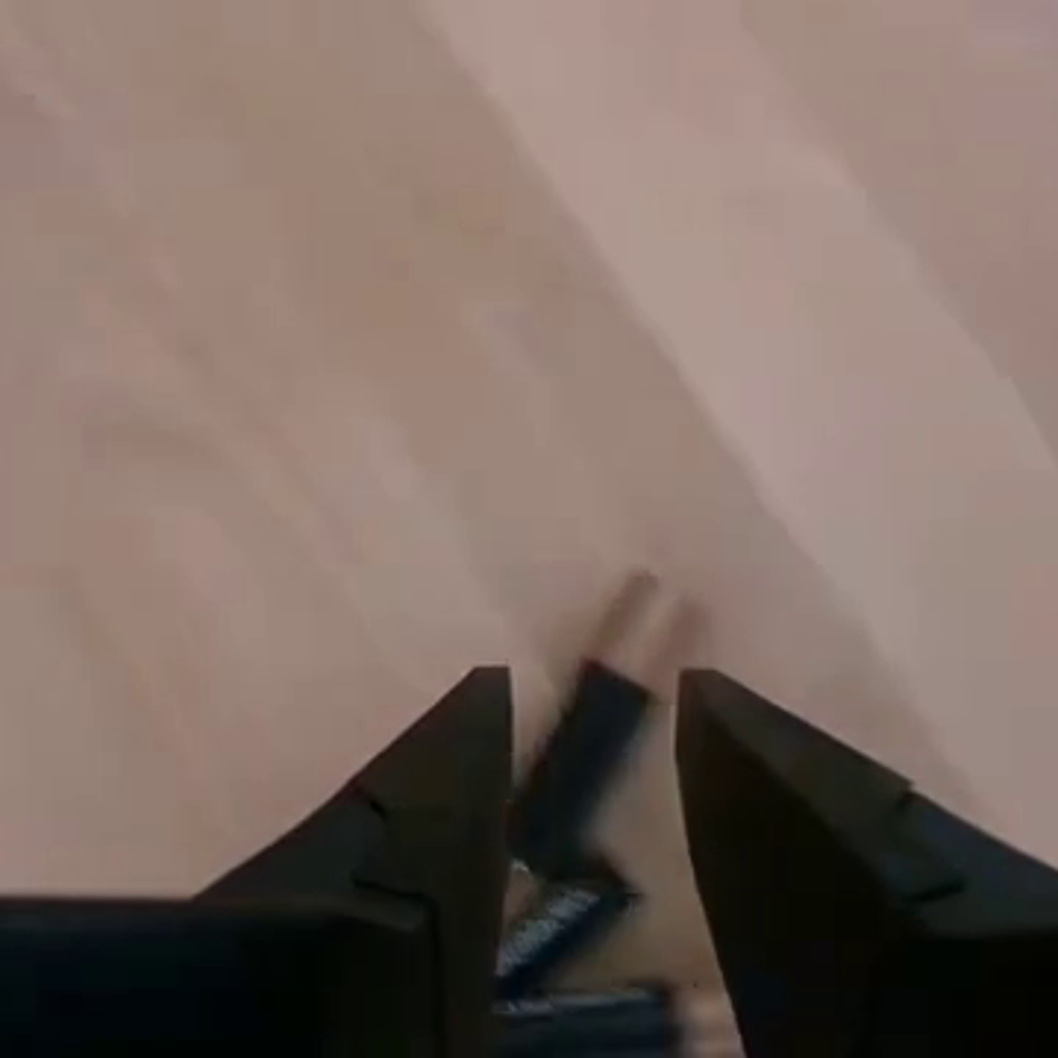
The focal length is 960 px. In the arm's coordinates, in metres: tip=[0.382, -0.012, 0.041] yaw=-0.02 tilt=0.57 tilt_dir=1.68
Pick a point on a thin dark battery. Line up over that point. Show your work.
Thin dark battery: at (589, 747)
Spot straight below the gripper: (601, 705)
Gap right in the image ≈ -0.002 m
Gap up in the image ≈ -0.006 m
Image right, in the arm's axes = (cos(yaw), sin(yaw)) = (cos(-0.02), sin(-0.02)) = (1.000, -0.020)
Image up, in the arm's axes = (-sin(yaw), cos(yaw)) = (0.020, 1.000)
Move = gap right × image right + gap up × image up = -0.002 × (1.000, -0.020) + (-0.006) × (0.020, 1.000) = (-0.002, -0.006) m
New position = tip + move = (0.382, -0.012) + (-0.002, -0.006) = (0.380, -0.018) m
Distance to move = √((-0.002)² + (-0.006)²) = 0.006 m
Lined up already (within 0.02 m)? 0.006 < 0.02, so yes
